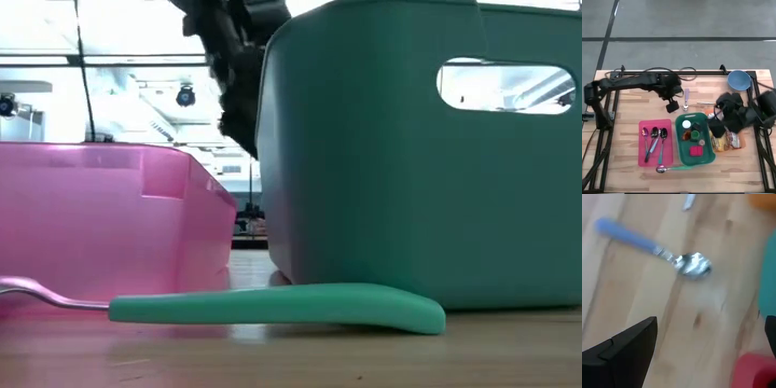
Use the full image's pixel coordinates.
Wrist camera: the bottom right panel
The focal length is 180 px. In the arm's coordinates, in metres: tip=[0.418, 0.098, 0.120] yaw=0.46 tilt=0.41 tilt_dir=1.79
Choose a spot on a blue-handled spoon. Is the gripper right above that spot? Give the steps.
Blue-handled spoon: pixel (657, 248)
Going straight down, the gripper lands at: (694, 311)
Gap right in the image ~ -0.049 m
Gap up in the image ~ 0.086 m
Image right, in the arm's axes = (cos(yaw), sin(yaw)) = (cos(0.46), sin(0.46)) = (0.896, 0.444)
Image up, in the arm's axes = (-sin(yaw), cos(yaw)) = (-0.444, 0.896)
Move = gap right * image right + gap up * image up = -0.049 * (0.896, 0.444) + 0.086 * (-0.444, 0.896) = (-0.082, 0.055) m
Goal = tip + move = (0.418, 0.098) + (-0.082, 0.055) = (0.336, 0.153) m
Length of the move = sqrt((-0.082)**2 + 0.055**2) = 0.099 m
Lined up (within 0.02 m)? 0.099 >= 0.02, so no
